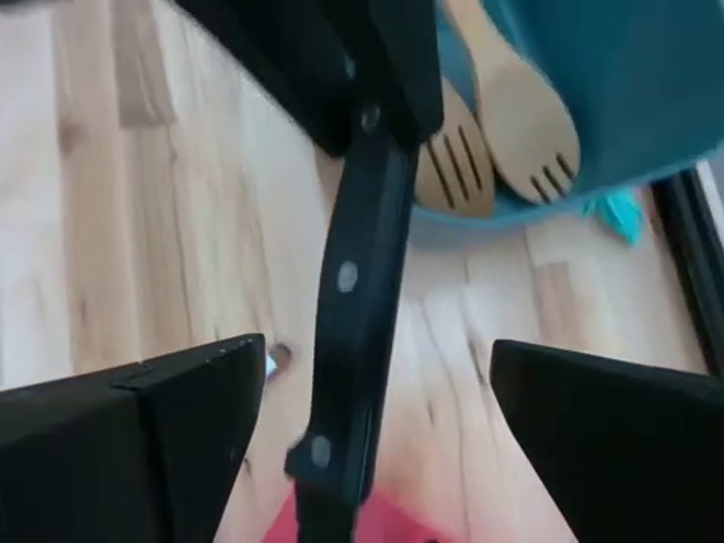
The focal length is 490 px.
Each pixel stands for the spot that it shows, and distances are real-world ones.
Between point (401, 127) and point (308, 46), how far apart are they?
3.3 cm

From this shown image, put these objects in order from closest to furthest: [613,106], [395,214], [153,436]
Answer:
[153,436] → [395,214] → [613,106]

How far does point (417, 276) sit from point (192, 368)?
0.860ft

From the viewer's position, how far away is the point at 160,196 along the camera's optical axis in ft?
1.076

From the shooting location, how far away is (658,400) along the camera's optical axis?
0.210 feet

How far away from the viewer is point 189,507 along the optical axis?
0.074m

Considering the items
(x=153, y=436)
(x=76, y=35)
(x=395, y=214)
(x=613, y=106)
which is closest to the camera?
(x=153, y=436)

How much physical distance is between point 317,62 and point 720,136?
0.207m

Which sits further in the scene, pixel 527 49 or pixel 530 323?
pixel 527 49

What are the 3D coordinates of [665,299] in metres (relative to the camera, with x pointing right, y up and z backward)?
(0.203, -0.019, -0.335)

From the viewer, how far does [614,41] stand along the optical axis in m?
0.302

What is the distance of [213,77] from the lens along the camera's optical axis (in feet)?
1.139

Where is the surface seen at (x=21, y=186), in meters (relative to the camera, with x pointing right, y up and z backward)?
(-0.234, 0.059, -0.323)

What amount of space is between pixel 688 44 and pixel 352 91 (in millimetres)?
226

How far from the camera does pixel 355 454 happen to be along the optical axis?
4.25 inches

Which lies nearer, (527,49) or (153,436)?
(153,436)

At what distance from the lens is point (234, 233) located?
326 millimetres

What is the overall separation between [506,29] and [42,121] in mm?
340

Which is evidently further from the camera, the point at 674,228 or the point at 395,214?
the point at 674,228

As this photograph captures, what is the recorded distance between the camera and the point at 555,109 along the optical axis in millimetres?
326

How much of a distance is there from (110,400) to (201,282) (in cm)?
27.5

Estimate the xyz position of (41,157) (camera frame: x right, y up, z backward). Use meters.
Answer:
(-0.223, 0.079, -0.328)

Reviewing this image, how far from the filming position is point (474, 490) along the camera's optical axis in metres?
0.303
